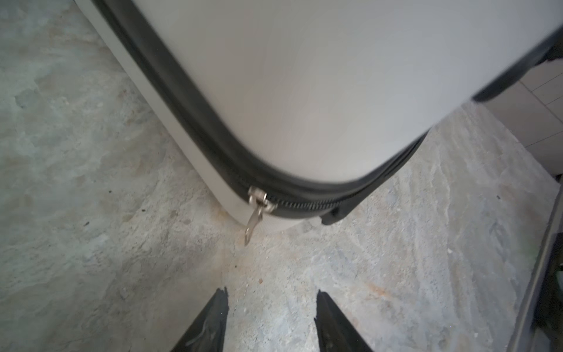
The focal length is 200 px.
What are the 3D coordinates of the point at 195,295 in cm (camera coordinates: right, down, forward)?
(-6.1, 8.0, 15.5)

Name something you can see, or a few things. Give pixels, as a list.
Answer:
- luggage (304, 91)

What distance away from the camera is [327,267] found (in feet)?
0.642

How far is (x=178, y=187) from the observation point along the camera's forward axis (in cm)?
18.3

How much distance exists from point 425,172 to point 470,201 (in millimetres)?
83

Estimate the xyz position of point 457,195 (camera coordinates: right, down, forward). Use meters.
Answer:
(0.282, 0.013, 0.299)

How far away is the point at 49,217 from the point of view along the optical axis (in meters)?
0.148

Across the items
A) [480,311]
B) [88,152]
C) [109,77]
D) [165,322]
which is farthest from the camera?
[480,311]

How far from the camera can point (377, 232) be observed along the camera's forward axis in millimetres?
230

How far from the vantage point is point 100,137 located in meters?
0.180

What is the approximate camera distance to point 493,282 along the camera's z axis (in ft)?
0.831

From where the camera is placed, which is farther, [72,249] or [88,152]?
[88,152]

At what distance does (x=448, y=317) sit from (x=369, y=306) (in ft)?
0.338

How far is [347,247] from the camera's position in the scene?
0.210 meters

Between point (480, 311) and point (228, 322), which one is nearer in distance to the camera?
point (228, 322)

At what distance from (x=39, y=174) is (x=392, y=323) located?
335 millimetres

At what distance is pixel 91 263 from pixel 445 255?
367 mm

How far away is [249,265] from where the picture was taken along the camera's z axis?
6.88 inches
